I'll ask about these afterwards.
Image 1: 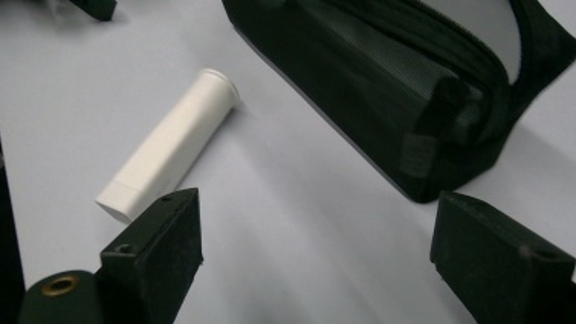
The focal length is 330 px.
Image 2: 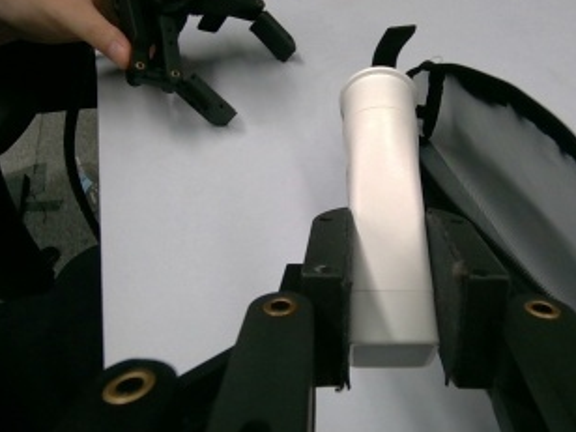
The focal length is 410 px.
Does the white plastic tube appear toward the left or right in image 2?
right

